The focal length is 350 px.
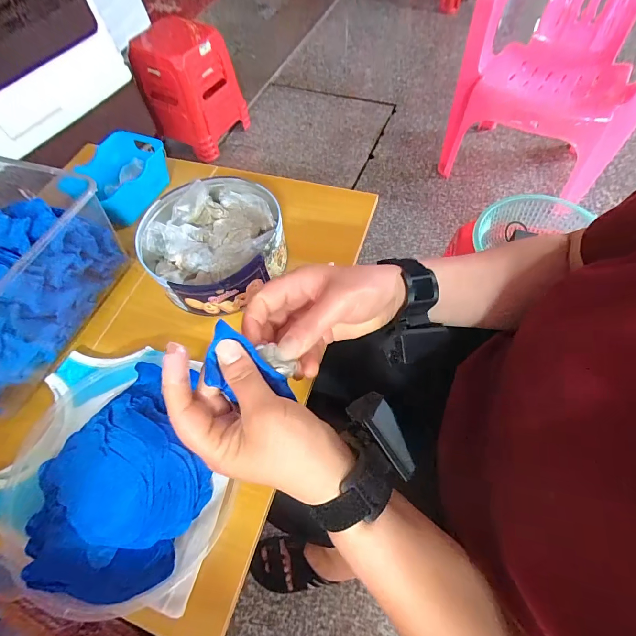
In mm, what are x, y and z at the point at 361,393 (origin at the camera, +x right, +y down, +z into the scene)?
(61, 106, 500)

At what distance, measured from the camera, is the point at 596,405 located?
0.709 feet

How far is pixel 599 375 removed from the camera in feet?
0.722

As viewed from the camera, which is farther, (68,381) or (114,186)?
(114,186)

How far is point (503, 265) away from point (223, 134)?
1.313 meters

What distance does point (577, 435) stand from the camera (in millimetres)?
220

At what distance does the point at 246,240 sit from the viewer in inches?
19.03

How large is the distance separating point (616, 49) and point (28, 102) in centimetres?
156.2

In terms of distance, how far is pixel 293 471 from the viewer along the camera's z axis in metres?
0.235

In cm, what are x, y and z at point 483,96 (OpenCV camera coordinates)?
(43.1, -57.6, 92.2)

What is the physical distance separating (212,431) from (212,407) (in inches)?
0.81

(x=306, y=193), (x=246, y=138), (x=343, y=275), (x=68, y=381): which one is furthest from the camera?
(x=246, y=138)

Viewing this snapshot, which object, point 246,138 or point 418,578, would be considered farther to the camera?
point 246,138

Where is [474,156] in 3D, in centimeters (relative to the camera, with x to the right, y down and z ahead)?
(54.8, -56.6, 124.1)

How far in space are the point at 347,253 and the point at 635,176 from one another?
1.183 m

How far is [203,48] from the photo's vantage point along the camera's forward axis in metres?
1.111

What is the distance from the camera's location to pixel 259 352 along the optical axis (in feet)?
0.879

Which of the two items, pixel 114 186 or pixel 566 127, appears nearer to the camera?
pixel 114 186

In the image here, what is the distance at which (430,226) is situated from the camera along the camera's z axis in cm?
112.1

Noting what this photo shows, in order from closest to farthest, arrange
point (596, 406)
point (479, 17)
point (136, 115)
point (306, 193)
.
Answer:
point (596, 406) → point (306, 193) → point (479, 17) → point (136, 115)

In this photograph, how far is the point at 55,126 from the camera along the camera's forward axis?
0.955m

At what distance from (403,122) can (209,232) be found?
3.776 ft
